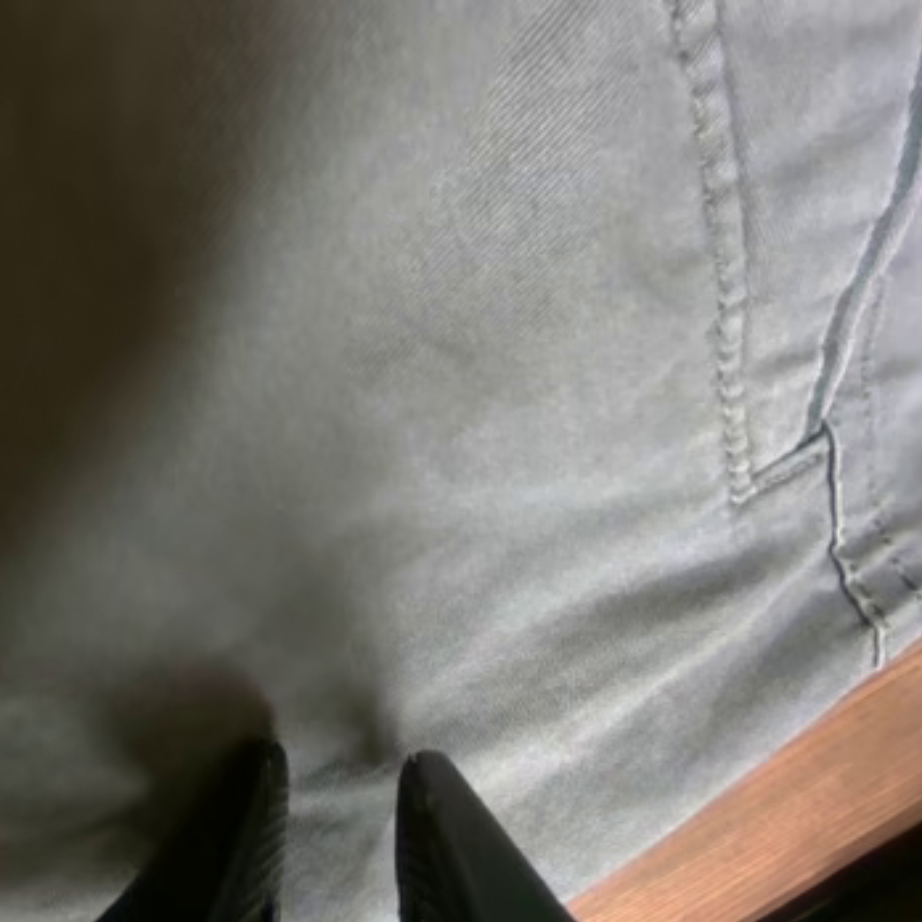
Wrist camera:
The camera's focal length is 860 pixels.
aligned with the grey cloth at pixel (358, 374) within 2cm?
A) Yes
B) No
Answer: B
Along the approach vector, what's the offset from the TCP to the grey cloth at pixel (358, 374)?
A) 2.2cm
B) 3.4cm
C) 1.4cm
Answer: B
